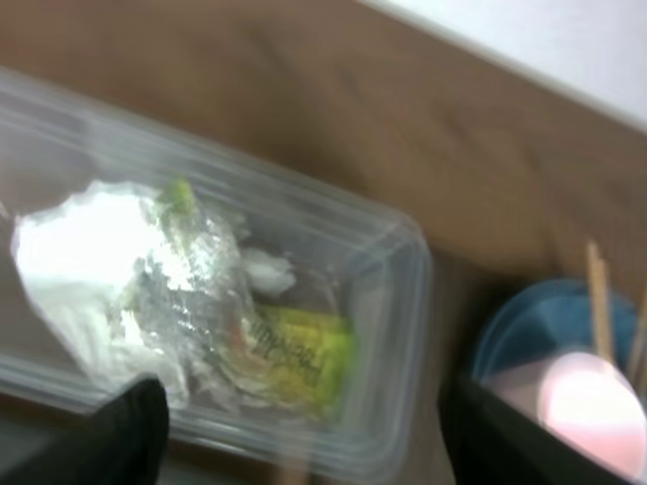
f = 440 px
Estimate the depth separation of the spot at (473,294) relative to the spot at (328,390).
Close to 5.6 in.

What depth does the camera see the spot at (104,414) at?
The camera is 2.8 in from the spot at (104,414).

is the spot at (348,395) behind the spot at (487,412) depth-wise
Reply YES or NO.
YES

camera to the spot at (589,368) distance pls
About 10.8 in.

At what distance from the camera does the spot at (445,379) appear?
Around 13.2 in.

